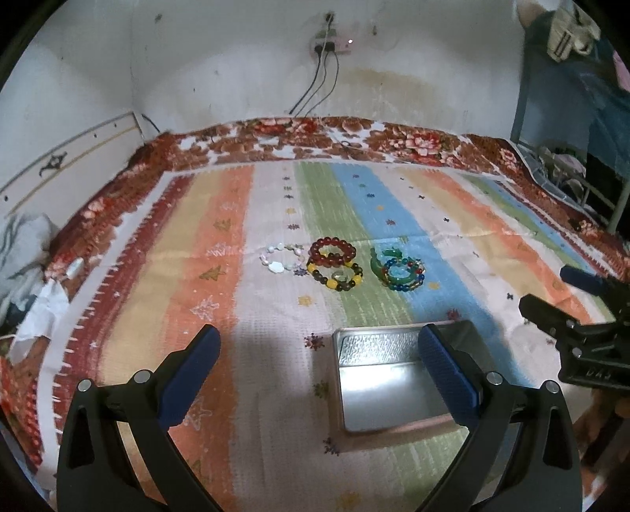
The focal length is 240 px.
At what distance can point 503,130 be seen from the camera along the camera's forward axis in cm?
100.5

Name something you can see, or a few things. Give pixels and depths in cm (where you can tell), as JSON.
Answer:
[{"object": "bracelets", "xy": [335, 264]}, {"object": "open tin", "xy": [394, 378], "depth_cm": 22.1}]

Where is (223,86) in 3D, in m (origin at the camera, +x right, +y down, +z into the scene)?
(-0.440, -0.796, 0.832)

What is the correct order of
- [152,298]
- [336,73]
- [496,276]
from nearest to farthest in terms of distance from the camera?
[152,298] < [496,276] < [336,73]

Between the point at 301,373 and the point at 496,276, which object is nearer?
the point at 301,373

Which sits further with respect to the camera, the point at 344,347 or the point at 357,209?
the point at 357,209

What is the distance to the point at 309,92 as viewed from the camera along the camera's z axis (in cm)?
90.8

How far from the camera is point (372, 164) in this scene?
73.5 cm

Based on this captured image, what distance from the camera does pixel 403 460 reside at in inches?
5.98

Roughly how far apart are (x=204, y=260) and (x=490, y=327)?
43.9 centimetres

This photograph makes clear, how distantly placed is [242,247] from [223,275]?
0.07 m

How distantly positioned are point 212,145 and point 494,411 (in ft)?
3.29

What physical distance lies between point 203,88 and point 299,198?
2.883ft

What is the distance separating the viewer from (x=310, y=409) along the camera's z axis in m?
0.20

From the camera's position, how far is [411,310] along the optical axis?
0.30 metres

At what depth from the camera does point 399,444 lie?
164mm

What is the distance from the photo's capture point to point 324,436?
17.5 centimetres

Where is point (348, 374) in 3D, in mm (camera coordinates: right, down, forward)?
(30, 116, 225)
